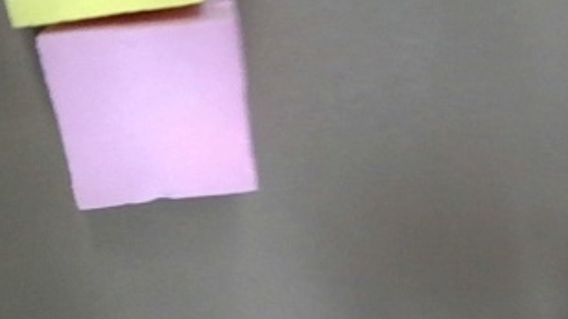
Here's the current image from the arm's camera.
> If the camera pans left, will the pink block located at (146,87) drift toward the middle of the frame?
Yes.
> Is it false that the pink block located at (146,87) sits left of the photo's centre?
No.
